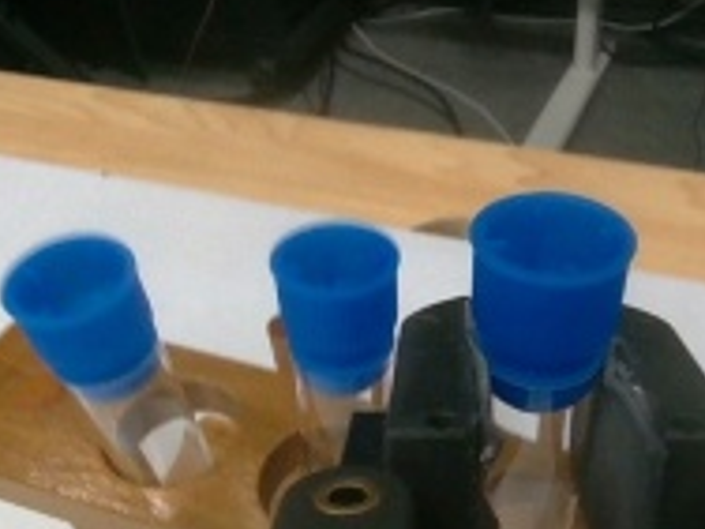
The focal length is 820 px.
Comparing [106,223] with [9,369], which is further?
[106,223]

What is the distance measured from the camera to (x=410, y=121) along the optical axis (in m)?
1.623

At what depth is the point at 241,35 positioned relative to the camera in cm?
160.4

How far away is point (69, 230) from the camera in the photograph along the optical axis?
338mm

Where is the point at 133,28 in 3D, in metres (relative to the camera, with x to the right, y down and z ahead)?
(-0.379, -0.412, 1.523)

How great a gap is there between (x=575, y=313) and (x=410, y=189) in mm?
306

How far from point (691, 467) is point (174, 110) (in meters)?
0.413

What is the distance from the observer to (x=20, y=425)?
144 mm

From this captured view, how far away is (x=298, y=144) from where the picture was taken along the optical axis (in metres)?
0.410

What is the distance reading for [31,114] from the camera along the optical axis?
1.515 feet

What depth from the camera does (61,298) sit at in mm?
109

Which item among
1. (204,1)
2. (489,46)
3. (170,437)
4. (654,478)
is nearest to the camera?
(654,478)

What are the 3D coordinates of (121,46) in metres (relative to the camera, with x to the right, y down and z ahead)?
(-0.399, -0.380, 1.526)

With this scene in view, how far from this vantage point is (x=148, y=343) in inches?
4.46

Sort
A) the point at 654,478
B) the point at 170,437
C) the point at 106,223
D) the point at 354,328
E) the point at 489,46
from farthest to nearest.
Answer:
the point at 489,46
the point at 106,223
the point at 170,437
the point at 354,328
the point at 654,478

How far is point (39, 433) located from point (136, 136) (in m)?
0.309

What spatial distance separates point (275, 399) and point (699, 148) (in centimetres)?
146.2

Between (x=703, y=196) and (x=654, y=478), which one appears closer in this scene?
(x=654, y=478)

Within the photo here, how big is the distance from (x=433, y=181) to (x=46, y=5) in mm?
1335

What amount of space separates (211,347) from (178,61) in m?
1.395

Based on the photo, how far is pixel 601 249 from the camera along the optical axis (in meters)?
0.068

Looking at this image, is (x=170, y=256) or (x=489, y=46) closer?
(x=170, y=256)

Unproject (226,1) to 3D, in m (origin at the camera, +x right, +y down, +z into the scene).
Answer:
(-0.220, -0.471, 1.549)
